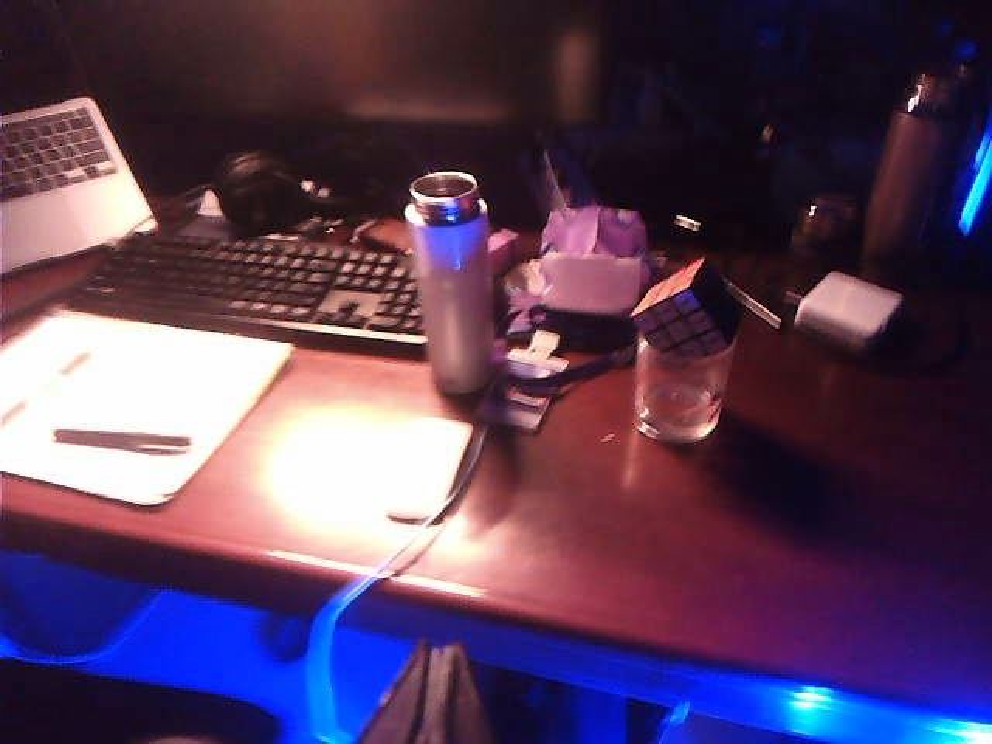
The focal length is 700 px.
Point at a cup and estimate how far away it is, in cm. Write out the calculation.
Position in the image: (679, 388)
Edges: (636, 388), (724, 393)
Size in pixels = √((724 − 636)² + (393 − 388)²) = 88 px
Physical size ≈ 7.2 cm
Depth = focal length × physical size / size in pixels = 700 × 7.2 / 88 = 57.3 cm
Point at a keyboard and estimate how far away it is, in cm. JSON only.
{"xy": [301, 290], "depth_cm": 78.1}
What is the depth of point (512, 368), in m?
0.69
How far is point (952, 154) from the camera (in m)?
0.71
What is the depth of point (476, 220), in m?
0.58
